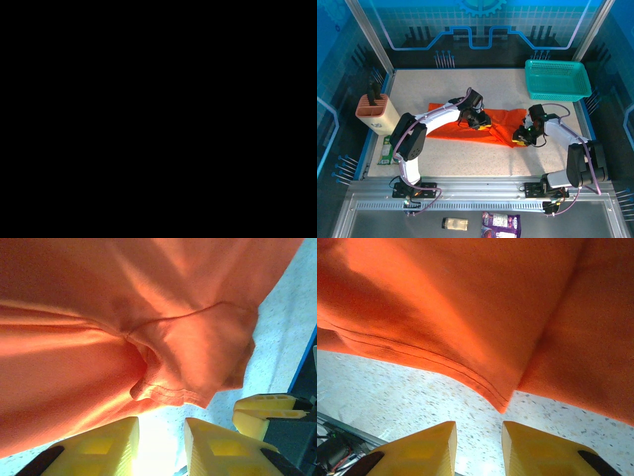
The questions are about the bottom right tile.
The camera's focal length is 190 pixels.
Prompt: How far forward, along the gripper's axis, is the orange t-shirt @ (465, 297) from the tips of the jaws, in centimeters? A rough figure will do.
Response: Roughly 4 centimeters ahead of the tips.

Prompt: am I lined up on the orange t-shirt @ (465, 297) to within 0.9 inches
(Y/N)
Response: N

